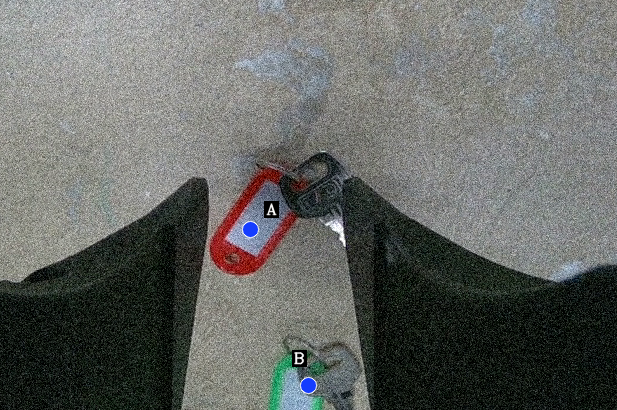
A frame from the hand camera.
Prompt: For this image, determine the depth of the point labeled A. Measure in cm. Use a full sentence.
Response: Looking through the camera, the point labeled A is about 17 centimeters away.

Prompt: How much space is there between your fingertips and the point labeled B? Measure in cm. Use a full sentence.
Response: The gap from the gripper tips to the point labeled B is around 10 centimeters.

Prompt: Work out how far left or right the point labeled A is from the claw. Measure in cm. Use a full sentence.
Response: Measured sideways from the fingers, the position of the point labeled A is 1 centimeter to the left.

